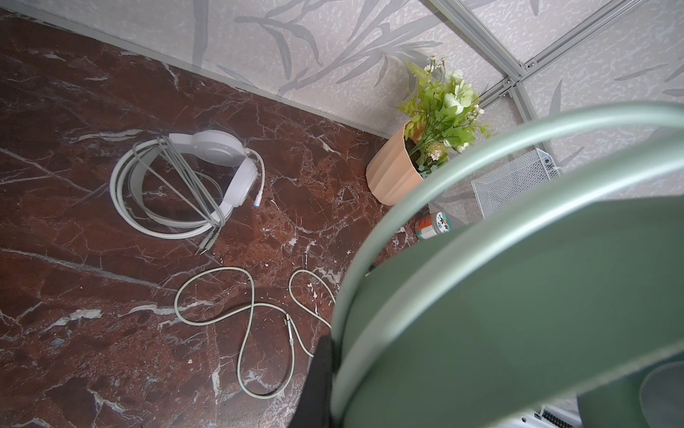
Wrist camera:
Depth to the spot at (x=382, y=95), please. Give it in centimeters. Answer: About 75 cm
is the spot at (x=467, y=141) closer than 80 cm to the camera Answer: Yes
What distance is the spot at (x=176, y=378) from the camera at in centimeters? Answer: About 37 cm
